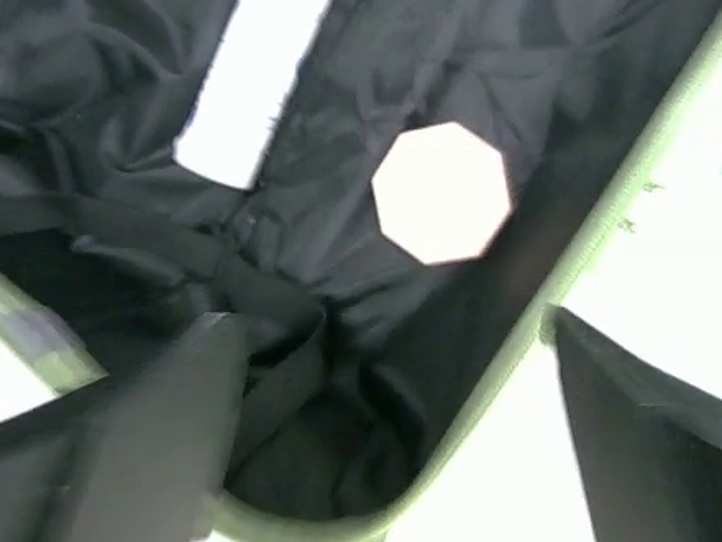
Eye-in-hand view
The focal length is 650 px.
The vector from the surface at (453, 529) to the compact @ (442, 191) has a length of 18.3 centimeters.
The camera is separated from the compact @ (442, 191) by 30.8 centimeters.
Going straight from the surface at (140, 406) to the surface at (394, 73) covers 27.7 centimeters.
